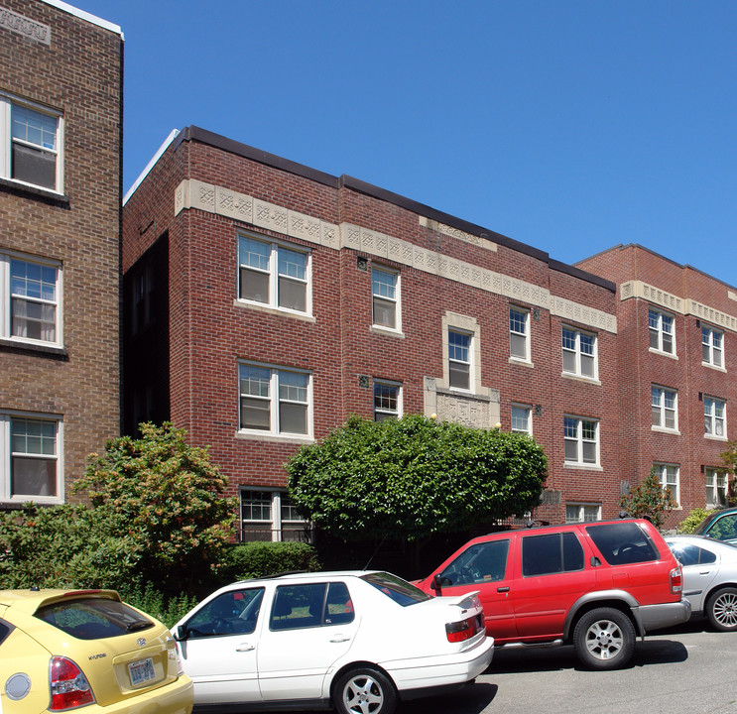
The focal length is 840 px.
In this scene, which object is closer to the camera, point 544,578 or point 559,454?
point 544,578

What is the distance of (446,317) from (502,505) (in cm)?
584

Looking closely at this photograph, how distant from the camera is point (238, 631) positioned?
8.59m

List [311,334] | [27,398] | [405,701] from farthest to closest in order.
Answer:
[311,334], [27,398], [405,701]

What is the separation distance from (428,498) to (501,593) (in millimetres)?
5335

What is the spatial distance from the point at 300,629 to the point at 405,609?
3.53ft

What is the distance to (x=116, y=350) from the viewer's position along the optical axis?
15477mm

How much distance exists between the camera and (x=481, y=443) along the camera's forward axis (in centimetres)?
1727

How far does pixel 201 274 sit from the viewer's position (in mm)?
17109

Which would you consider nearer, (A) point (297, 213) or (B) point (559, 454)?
(A) point (297, 213)

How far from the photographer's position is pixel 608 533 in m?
10.8

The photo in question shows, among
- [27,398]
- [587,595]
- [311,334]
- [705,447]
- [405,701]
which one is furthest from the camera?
[705,447]

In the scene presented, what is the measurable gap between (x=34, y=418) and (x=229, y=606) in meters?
7.28

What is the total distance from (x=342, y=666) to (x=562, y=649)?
5.53 m

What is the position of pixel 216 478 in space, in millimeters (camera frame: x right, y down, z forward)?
(-2660, 2129, 14766)

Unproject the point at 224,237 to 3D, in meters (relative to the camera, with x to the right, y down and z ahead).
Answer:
(-3.00, -2.50, 17.59)

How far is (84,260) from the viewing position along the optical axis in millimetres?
15305

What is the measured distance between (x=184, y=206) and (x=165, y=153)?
2266 millimetres

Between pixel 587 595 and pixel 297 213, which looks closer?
pixel 587 595

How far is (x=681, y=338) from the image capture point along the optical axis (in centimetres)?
2972

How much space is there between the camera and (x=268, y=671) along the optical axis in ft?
27.2

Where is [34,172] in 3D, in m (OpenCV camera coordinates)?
(-5.96, -3.30, 15.02)

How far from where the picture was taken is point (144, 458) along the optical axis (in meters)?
13.9
